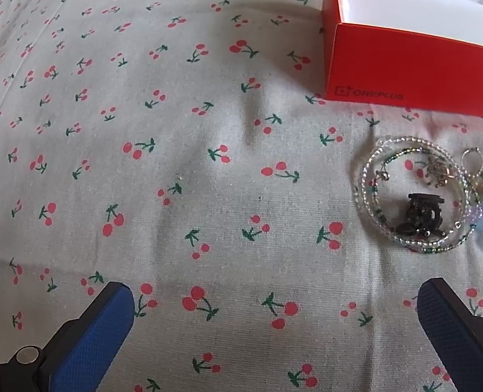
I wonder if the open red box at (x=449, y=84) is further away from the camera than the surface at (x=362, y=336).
Yes.

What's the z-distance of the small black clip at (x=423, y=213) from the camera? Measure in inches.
About 5.5 in.

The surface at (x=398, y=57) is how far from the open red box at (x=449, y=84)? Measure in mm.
About 39 mm.

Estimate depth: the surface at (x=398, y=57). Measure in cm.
About 14.6 cm.

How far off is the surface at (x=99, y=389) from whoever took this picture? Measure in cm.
About 13.2 cm.

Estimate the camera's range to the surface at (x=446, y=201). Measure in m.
About 0.153 m.

